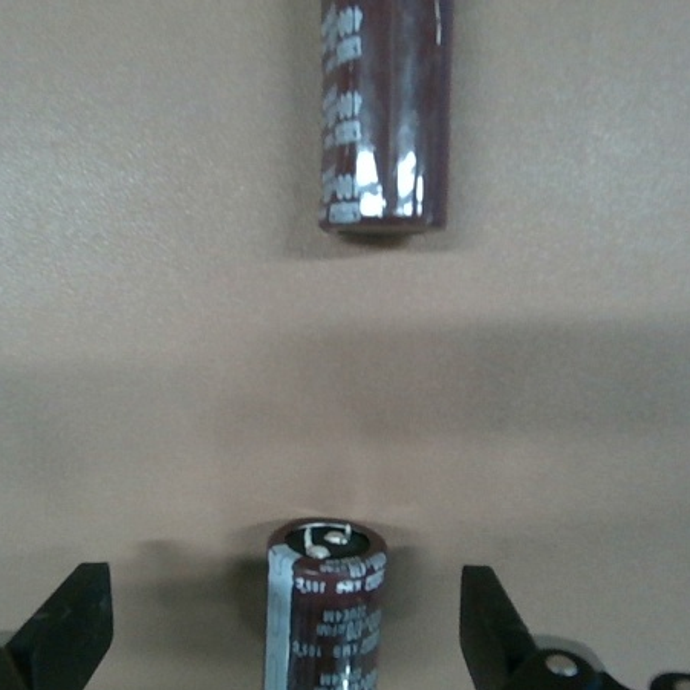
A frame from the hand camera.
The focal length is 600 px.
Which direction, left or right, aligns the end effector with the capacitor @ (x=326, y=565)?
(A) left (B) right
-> (B)
